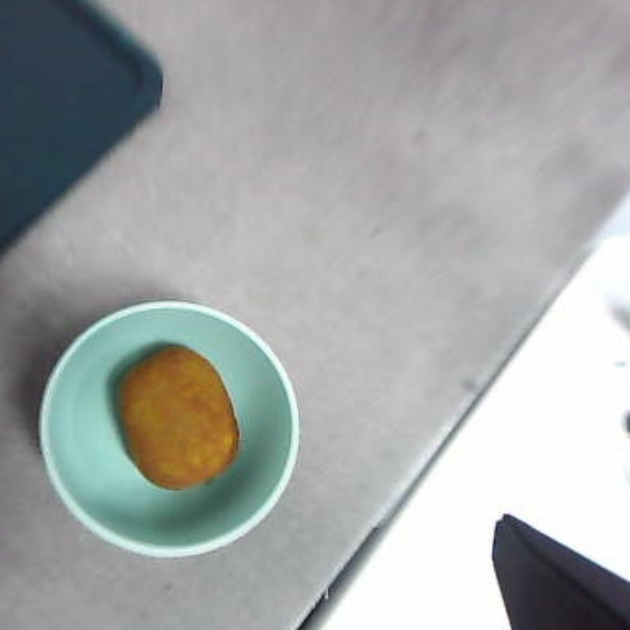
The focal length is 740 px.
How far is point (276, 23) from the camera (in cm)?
47.9
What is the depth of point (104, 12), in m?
0.448
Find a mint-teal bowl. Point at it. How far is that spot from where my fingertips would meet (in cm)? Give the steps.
Where the fingertips would meet: pixel (241, 539), depth ≈ 12.3 cm
Mint-teal bowl: pixel (148, 519), depth ≈ 36.3 cm
Ahead = object depth - fingertip depth = 36.3 - 12.3 = 24.0 cm
Right of the fingertips ≈ -4.4 cm
Down from the fingertips ≈ 4.8 cm
Straight-line distance = √(ahead² + right² + down²) = √(24.0² + (-4.4)² + 4.8²) = 24.9 cm
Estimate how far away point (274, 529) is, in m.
0.400
